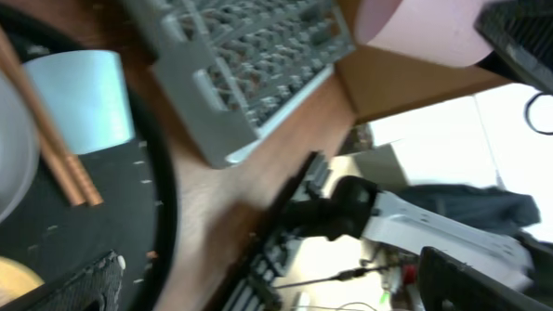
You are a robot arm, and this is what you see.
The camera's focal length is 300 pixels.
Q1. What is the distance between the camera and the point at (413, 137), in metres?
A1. About 2.549m.

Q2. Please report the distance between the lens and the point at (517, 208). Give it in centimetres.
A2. It's roughly 225.1cm from the lens.

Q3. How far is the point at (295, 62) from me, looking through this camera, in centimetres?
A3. The depth is 63.7cm.

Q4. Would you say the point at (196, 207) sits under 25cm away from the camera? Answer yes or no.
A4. No.

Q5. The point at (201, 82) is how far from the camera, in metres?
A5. That's 0.379m.

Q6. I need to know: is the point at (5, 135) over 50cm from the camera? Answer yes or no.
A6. No.

